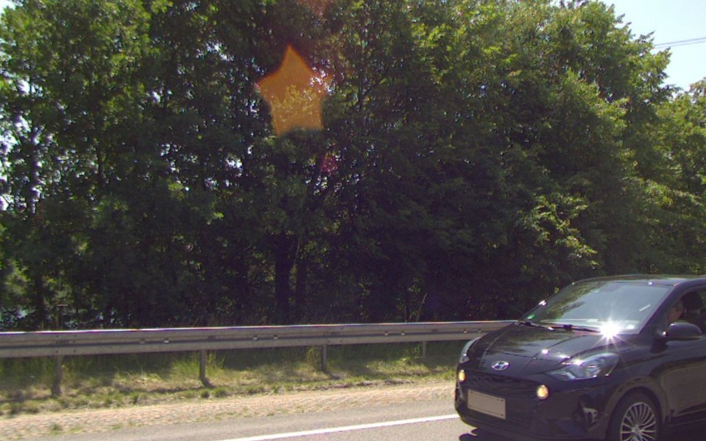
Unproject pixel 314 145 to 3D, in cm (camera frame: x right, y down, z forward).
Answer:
(-107, -195, 1838)

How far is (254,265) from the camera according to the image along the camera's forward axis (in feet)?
62.0

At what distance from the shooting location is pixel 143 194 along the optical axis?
12.0 metres

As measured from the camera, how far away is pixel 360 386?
30.5ft

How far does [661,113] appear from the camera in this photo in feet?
73.5

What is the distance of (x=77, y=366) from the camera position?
10.1 meters

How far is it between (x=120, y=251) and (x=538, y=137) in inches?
491

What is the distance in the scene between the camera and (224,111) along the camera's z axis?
15797mm

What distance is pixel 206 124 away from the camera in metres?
16.2

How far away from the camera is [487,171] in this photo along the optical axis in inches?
727

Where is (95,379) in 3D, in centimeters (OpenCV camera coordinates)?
(-346, 205, 882)

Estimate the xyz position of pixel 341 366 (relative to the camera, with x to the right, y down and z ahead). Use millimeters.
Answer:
(-194, 2234, 10614)

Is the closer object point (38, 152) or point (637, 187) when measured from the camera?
point (38, 152)

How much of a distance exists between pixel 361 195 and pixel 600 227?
768cm

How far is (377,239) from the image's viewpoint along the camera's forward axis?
1665 cm

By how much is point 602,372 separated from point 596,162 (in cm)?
1500

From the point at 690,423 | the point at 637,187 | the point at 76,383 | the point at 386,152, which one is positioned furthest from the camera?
the point at 637,187

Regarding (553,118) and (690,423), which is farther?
(553,118)

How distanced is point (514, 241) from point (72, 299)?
11448 mm

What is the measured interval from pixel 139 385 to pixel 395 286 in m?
9.64

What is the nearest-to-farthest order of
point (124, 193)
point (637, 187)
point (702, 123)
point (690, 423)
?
point (690, 423)
point (124, 193)
point (637, 187)
point (702, 123)

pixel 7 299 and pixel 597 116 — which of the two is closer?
pixel 7 299

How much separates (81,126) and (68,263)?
11.9 ft
